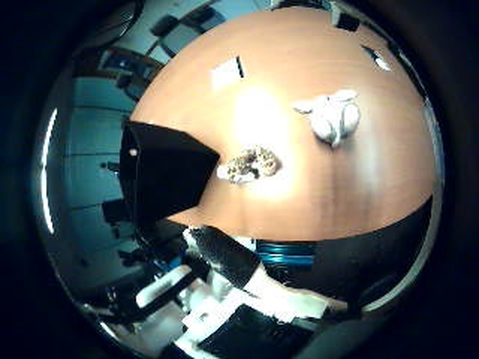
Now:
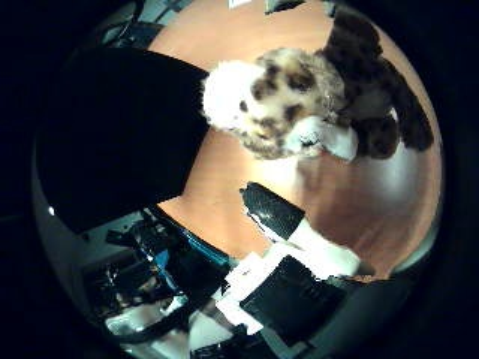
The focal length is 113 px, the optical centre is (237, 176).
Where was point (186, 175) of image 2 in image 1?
[201, 193]
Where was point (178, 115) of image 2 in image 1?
[202, 169]
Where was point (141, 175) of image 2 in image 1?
[185, 193]
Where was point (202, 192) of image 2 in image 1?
[210, 200]
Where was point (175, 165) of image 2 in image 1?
[198, 188]
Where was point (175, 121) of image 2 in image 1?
[201, 171]
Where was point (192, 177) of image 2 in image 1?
[204, 194]
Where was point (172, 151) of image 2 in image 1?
[198, 182]
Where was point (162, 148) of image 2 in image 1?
[195, 181]
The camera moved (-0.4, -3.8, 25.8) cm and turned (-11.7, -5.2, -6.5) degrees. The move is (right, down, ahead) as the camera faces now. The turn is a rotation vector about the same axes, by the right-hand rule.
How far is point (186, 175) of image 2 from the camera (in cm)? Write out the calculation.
Same point in image 1: (201, 193)
Lens distortion: small
With the camera's turn undone = (201, 193) rotated by (11.7, 5.2, 6.5) degrees = (212, 166)
Parallax in x = 212 - 186 = 26 px
Pixels from centre = 212 - 237 = -25 px
Depth = (focal length * move right - pixels from centre * move ahead) / parallax = (113 * (-0.4) - (-25) * 25.8) / 26 = (-45.2 - (-645)) / 26 = 599.8 / 26 = 23.1 cm
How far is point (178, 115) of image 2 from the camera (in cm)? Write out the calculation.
Same point in image 1: (202, 169)
Lens distortion: too large to triangulate
Estimated depth ~ 12.3 cm
